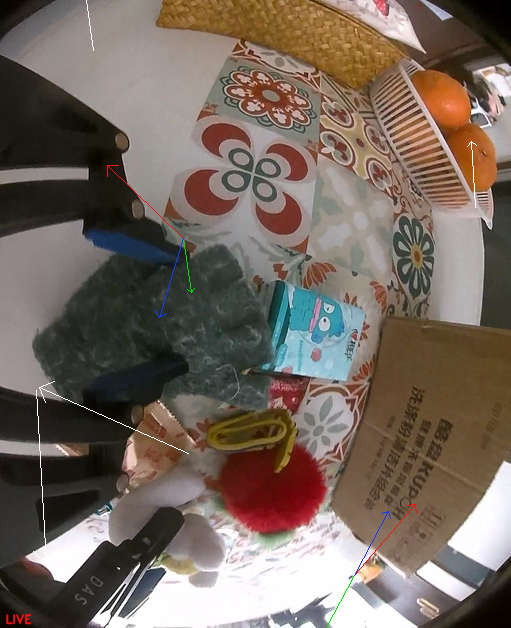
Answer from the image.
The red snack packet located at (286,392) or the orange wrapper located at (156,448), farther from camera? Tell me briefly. The red snack packet sits farther back.
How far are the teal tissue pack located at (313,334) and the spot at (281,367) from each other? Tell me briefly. 2.8 cm
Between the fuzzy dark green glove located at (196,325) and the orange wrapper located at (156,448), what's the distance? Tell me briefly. They're about 8.0 cm apart.
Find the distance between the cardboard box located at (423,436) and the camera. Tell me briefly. Around 12.8 cm.
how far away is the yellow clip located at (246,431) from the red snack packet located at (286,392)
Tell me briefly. Best guess: 3.9 cm.
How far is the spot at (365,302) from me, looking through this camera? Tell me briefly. I'd say 18.8 cm.
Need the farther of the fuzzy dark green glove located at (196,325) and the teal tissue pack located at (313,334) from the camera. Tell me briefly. The teal tissue pack sits farther back.
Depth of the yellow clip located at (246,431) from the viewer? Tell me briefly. Close to 15.0 cm.
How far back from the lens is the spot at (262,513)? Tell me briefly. Around 11.4 cm.
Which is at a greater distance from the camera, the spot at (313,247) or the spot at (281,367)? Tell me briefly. Farther: the spot at (313,247)
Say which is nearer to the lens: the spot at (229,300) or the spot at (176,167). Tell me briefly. The spot at (229,300) is closer.
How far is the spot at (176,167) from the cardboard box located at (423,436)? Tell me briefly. I'd say 26.1 cm.
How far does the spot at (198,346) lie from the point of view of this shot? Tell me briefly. The depth is 11.0 cm.
